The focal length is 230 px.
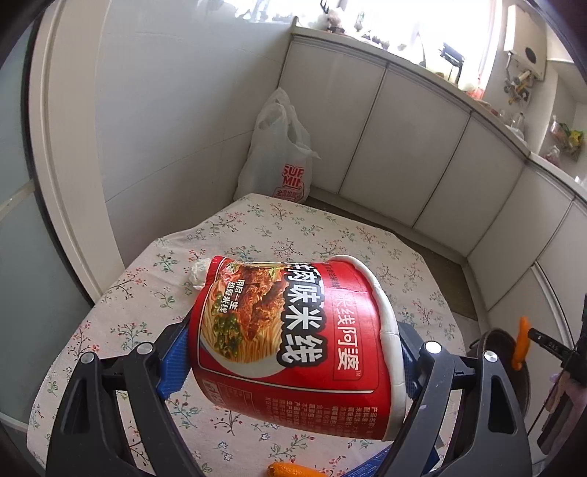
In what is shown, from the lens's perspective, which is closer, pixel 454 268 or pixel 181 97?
pixel 181 97

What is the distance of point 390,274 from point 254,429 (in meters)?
0.362

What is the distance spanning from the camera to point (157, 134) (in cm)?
36.4

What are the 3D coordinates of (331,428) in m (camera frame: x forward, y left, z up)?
(0.063, -0.016, -0.070)

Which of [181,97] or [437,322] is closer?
[437,322]

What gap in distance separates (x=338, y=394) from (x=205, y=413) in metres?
0.198

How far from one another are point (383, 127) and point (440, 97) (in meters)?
0.296

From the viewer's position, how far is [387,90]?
0.668m

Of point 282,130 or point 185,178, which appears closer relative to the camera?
point 185,178

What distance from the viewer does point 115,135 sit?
262 mm

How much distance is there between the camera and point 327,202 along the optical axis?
1059 mm

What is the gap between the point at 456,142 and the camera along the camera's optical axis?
681 mm

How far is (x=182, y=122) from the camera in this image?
42.2 cm

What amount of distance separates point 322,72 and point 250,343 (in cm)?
95.3

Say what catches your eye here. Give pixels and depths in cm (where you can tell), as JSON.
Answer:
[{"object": "red noodle cup", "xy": [293, 337], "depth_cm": 7.5}, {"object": "bright windowsill", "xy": [404, 47]}]

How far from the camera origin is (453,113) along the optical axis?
619 millimetres

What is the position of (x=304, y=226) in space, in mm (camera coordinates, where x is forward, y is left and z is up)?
(459, -30, 33)

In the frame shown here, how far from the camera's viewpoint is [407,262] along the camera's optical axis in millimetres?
461
